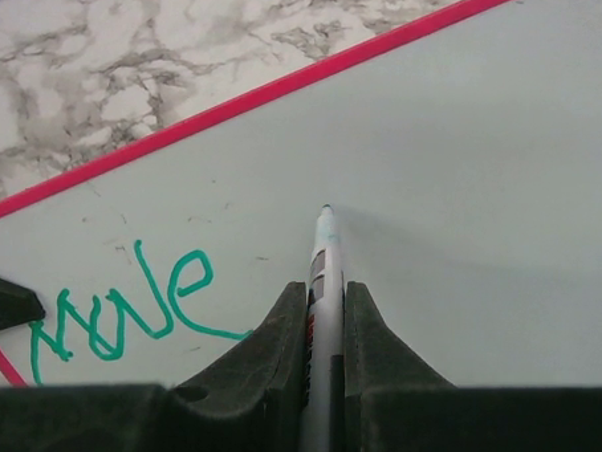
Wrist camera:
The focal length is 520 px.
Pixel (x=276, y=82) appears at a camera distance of 7 in.
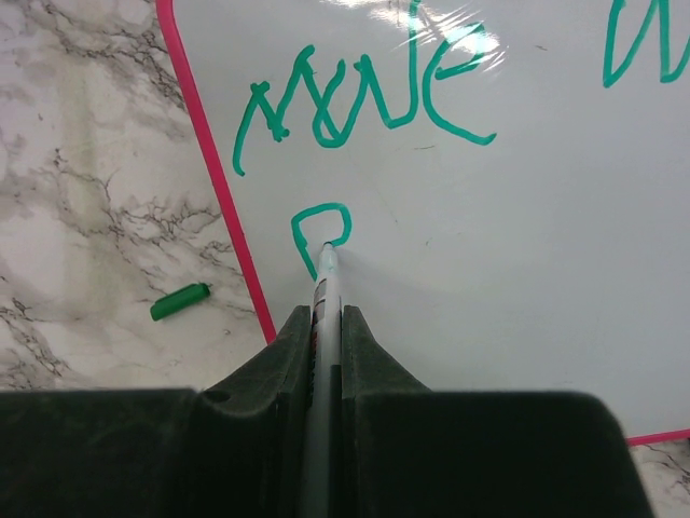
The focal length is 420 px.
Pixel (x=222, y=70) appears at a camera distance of 6 in.
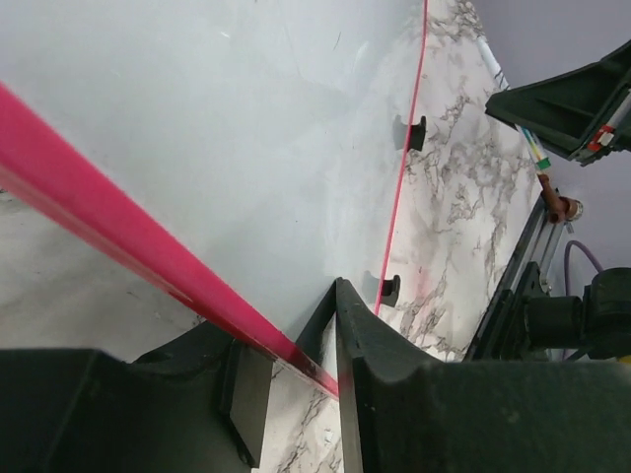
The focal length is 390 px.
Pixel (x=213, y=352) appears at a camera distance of 3 in.
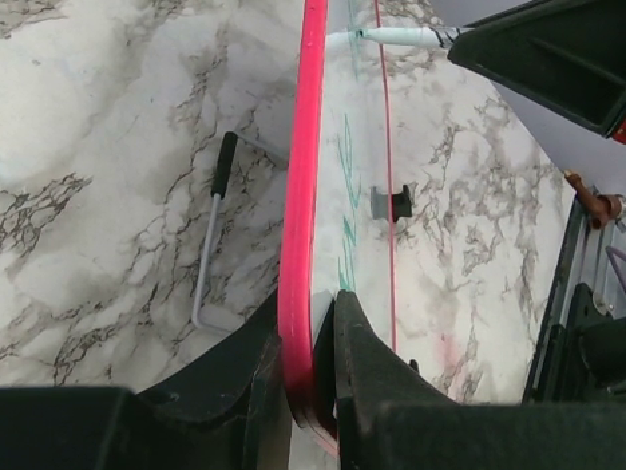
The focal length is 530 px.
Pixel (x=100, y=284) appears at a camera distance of 12 in.
